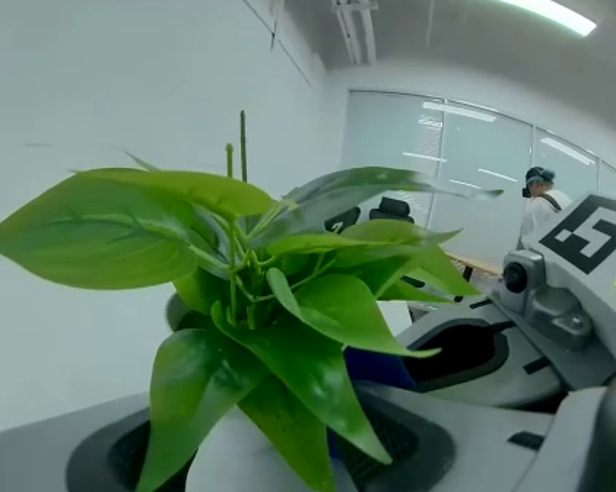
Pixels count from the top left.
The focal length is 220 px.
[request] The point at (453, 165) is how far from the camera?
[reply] Depth: 2.10 m.
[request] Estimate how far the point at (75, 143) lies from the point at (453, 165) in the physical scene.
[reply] Approximately 2.74 m.
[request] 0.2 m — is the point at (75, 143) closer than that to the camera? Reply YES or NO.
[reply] NO.
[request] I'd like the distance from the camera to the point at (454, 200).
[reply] It's roughly 2.15 m from the lens.
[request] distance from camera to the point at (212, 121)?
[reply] It's roughly 0.94 m from the lens.
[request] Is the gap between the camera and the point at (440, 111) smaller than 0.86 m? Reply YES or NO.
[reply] NO.
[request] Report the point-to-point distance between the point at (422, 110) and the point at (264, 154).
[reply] Estimated: 1.78 m.
